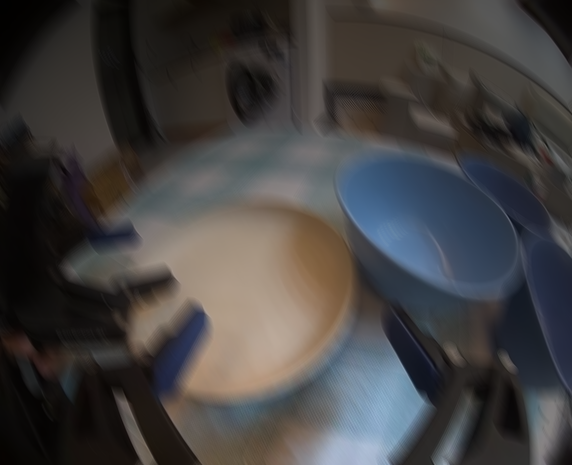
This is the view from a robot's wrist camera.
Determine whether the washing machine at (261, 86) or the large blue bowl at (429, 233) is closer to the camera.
The large blue bowl
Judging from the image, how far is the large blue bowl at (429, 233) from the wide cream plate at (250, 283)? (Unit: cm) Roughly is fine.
19cm
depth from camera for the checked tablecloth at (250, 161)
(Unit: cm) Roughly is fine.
38cm
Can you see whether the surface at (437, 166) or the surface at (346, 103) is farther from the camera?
The surface at (346, 103)
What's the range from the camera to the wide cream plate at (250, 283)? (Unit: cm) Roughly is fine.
19cm
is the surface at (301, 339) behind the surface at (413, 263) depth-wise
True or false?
False
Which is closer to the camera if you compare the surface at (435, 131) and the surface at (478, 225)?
The surface at (478, 225)
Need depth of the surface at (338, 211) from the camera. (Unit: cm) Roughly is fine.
27cm
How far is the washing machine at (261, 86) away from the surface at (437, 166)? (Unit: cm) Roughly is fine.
157cm
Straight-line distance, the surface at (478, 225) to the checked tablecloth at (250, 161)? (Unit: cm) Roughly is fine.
38cm
